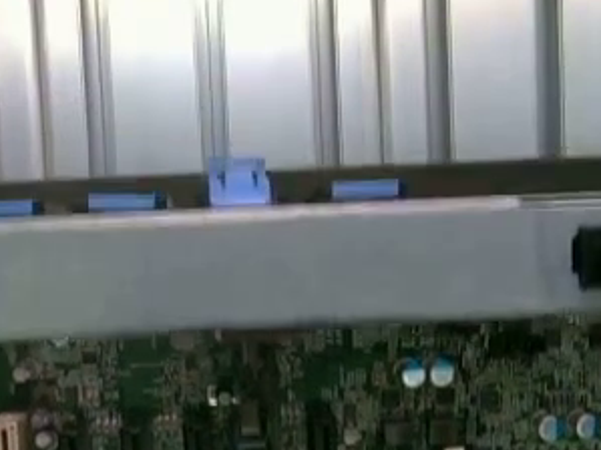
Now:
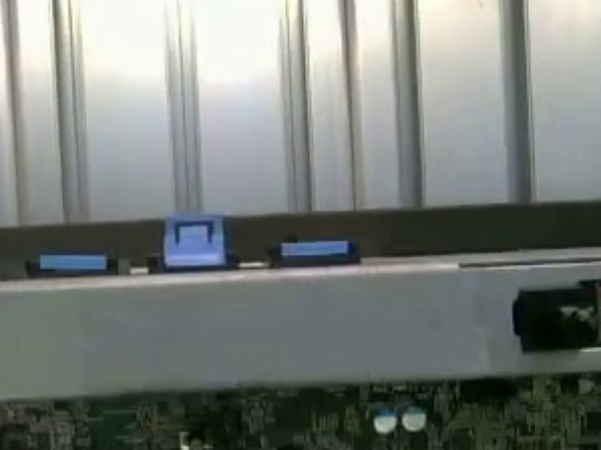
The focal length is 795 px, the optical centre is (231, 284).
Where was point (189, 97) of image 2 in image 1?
[216, 53]
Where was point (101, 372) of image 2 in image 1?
[155, 308]
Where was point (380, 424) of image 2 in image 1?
[409, 378]
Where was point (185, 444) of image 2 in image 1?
[213, 398]
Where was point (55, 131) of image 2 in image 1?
[81, 90]
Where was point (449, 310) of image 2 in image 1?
[505, 246]
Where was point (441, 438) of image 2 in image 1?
[468, 393]
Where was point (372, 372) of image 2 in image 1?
[427, 309]
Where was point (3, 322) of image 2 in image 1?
[56, 257]
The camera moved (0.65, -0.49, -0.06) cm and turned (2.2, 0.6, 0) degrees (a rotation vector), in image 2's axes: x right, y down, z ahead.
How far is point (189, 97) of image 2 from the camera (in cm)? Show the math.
Match in image 1: (216, 53)
Lens distortion: small
Without the rotation = (216, 53) rotated by (-2.2, -0.6, 0) degrees = (208, 86)
Disparity in x = 208 - 189 = 19 px
Pixels from centre = 208 - 231 = -23 px
Depth = (focal length * move right - pixels from centre * move ahead) / disparity = (795 * 0.65 - (-23) * (-0.06)) / 19 = (516.75 - 1.38) / 19 = 515.37 / 19 = 27.1 cm
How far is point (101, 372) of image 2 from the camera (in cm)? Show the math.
Match in image 1: (155, 308)
Lens distortion: small
Without the rotation = (155, 308) rotated by (-2.2, -0.6, 0) degrees = (146, 339)
Disparity in x = 146 - 101 = 45 px
Pixels from centre = 146 - 231 = -85 px
Depth = (focal length * move right - pixels from centre * move ahead) / disparity = (795 * 0.65 - (-85) * (-0.06)) / 45 = (516.75 - 5.1) / 45 = 511.65 / 45 = 11.4 cm
